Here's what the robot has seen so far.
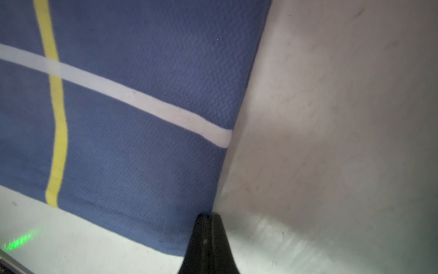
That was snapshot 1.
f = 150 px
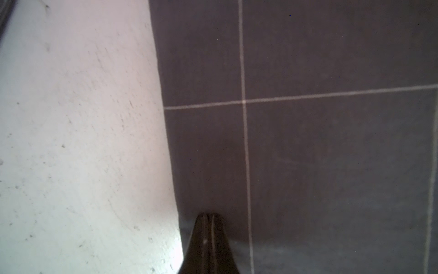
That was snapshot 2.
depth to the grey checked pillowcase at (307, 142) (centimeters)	8
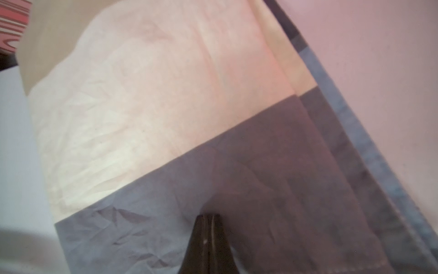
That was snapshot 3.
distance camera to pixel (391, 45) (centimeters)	9
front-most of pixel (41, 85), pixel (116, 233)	pixel (116, 233)
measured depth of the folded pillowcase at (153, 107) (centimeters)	10
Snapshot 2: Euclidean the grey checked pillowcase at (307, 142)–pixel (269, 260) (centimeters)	7
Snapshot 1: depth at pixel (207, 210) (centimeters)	9
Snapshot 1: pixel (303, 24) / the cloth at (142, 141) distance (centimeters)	9
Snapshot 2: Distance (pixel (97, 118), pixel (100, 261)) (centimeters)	10
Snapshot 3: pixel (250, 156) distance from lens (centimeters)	9
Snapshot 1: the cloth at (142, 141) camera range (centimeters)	8
